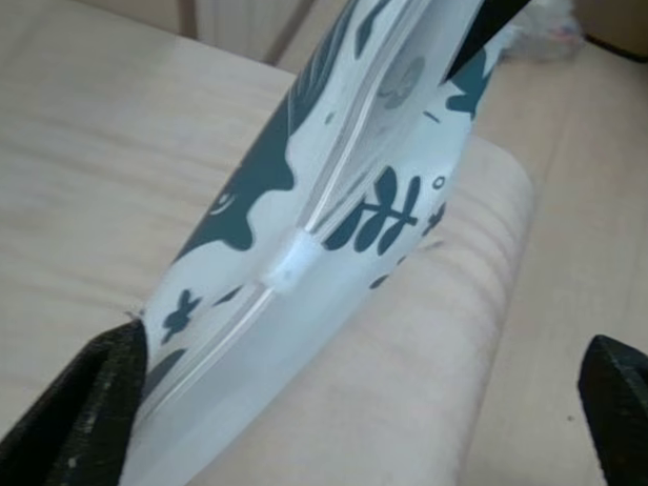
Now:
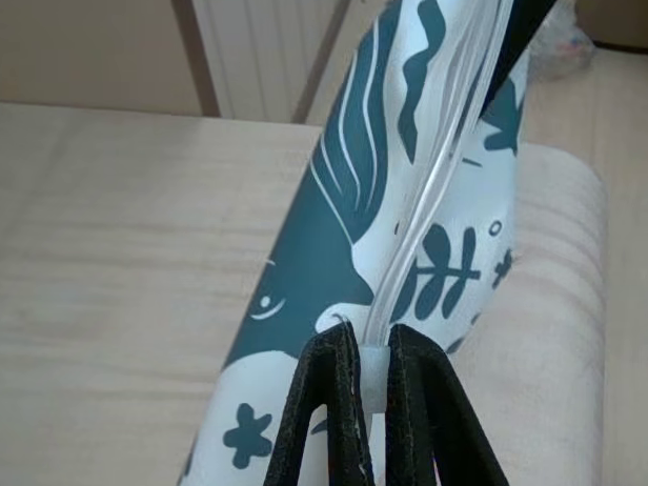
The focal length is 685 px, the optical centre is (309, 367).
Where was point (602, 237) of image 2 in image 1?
[521, 239]
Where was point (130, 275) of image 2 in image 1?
[82, 179]
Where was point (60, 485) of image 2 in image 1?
out of view
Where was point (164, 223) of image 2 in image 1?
[124, 135]
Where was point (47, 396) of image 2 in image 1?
out of view
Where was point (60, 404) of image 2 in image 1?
out of view
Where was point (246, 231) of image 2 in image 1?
[201, 162]
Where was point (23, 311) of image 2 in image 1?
out of view
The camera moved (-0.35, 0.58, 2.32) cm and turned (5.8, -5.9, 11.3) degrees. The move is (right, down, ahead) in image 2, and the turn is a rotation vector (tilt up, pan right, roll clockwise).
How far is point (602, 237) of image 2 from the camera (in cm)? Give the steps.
Match in image 1: (521, 239)
Lens distortion: small
Corrected for the turn = (521, 239) rotated by (-5.8, 5.9, -11.3) degrees = (573, 259)
Shift in x = 573 - 602 = -29 px
Pixels from centre = 573 - 309 = 264 px
Depth = (focal length · move right - pixels from centre · move ahead) / shift = (685 · (-0.35) - 264 · 2.32) / (-29) = (-239.75 - 612.48) / (-29) = -852.23 / (-29) = 29.4 cm
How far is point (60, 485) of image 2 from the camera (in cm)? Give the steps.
Match in image 1: out of view, so can't triangulate
Depth by eye ≈ 24.1 cm
